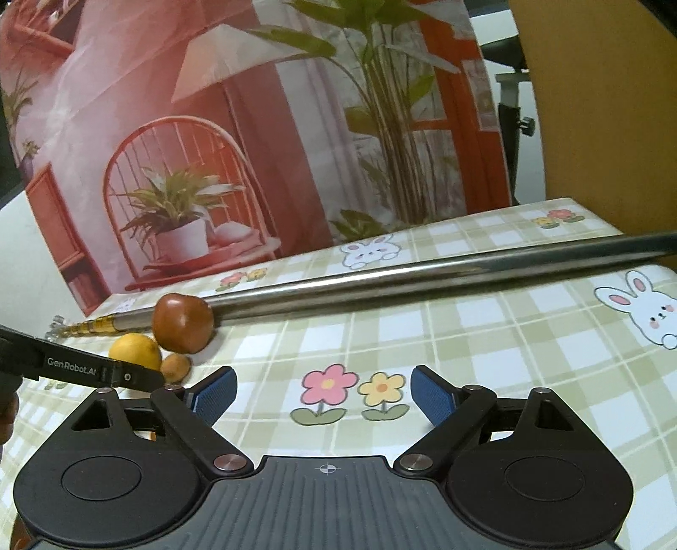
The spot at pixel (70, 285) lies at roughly 77.7 centimeters from the camera.
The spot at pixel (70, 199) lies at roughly 62.7 centimeters from the camera.
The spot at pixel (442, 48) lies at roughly 42.3 centimeters from the camera.
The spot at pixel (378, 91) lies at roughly 48.7 centimeters from the camera.
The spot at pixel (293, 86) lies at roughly 49.5 centimeters from the camera.
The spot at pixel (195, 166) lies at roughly 58.8 centimeters from the camera.
